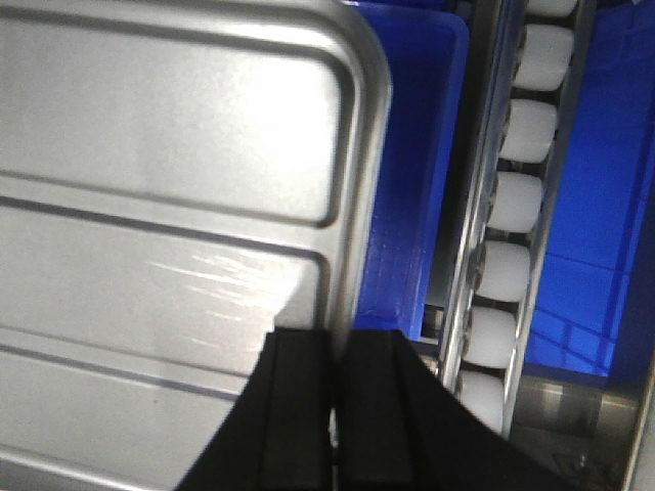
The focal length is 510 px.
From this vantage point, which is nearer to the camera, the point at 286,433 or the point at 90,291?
the point at 286,433

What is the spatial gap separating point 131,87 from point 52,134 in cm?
2.3

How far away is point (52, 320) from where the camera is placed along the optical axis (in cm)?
13.3

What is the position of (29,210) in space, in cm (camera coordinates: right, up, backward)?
(-7.3, 0.5, -12.6)

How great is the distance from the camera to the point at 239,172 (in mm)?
116

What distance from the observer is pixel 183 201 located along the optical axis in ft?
0.391

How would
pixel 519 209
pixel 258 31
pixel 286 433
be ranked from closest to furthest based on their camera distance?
1. pixel 286 433
2. pixel 258 31
3. pixel 519 209

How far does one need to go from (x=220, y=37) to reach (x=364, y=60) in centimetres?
3.1

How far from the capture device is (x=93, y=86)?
0.379ft

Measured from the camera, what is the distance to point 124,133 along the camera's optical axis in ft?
0.385

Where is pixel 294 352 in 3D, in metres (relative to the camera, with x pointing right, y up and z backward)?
(-0.007, -0.025, -0.103)

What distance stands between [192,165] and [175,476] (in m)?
0.084

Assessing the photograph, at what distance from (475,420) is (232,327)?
0.066 meters

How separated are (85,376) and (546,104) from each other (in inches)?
9.41

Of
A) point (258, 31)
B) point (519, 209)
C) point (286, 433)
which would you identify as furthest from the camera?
point (519, 209)

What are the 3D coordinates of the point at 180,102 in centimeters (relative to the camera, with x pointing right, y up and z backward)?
(-3.3, 2.8, -11.4)

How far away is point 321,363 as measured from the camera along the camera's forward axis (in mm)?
101

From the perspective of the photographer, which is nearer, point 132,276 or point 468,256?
point 132,276

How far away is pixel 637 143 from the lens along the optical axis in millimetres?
395

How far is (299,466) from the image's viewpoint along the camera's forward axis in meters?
0.073

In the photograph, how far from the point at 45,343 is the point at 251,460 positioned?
9.0 cm

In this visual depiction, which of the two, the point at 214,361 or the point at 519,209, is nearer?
the point at 214,361

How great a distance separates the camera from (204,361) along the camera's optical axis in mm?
129
